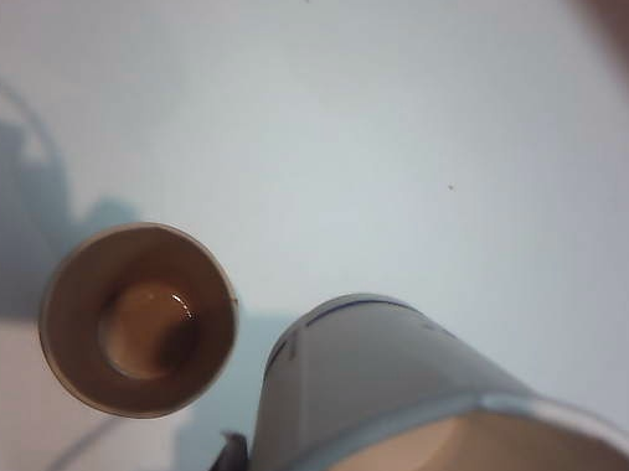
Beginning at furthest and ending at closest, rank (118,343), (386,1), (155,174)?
(386,1), (155,174), (118,343)

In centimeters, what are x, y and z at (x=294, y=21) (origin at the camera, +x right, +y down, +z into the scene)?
(-1.4, -14.9, 38.9)

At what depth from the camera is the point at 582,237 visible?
16.33 inches

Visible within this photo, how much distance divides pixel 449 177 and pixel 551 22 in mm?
170

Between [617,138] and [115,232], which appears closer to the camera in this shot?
[115,232]

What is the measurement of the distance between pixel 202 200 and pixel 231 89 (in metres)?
0.078

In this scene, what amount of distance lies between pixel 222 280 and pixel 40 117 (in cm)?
17.7

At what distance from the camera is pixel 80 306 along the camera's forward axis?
0.862ft

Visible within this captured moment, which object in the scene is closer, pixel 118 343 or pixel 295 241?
pixel 118 343

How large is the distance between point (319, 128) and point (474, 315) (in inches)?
6.38

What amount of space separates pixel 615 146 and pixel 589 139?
0.024 m

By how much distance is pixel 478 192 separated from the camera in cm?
40.0

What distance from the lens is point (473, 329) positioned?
0.376 metres

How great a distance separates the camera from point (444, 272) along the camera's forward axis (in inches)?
14.93

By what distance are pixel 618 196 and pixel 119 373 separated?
372mm

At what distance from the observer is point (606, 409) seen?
389 millimetres

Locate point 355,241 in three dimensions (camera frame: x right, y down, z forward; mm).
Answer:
(27, 4, 367)

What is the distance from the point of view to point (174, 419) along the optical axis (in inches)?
12.42

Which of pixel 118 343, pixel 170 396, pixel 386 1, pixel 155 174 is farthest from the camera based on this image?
pixel 386 1

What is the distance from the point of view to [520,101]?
42.6 centimetres

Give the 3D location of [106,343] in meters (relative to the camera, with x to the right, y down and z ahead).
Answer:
(-0.112, 0.058, 0.304)

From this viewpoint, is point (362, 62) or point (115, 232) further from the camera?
point (362, 62)

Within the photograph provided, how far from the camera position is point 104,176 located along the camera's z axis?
1.092ft
